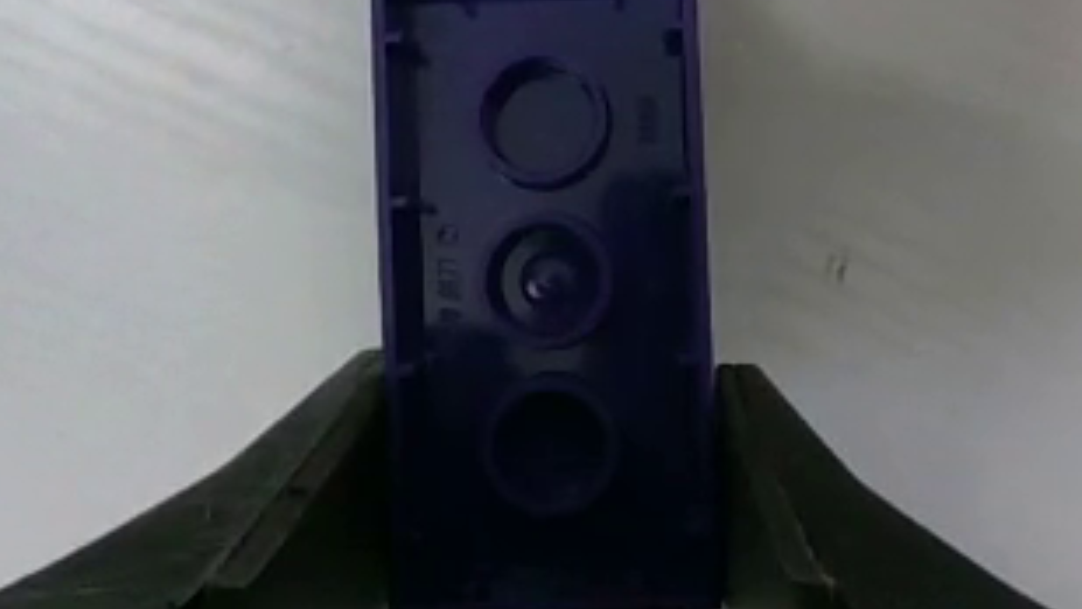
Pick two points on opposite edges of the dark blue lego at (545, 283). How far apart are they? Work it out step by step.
True size ≈ 3.1 cm
Edge pixels: (382, 289), (704, 278)
Apparent size = √((704 - 382)² + (289 - 278)²) = 322 px
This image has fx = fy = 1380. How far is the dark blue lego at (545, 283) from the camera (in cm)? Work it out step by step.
Depth = focal length × true size / apparent size = 1380 × 3.1 / 322 = 13.3 cm
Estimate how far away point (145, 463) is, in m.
0.181
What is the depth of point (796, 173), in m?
0.162
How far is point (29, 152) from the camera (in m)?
0.161
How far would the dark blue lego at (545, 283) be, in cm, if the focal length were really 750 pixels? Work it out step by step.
Depth = focal length × true size / apparent size = 750 × 3.1 / 322 = 7.2 cm
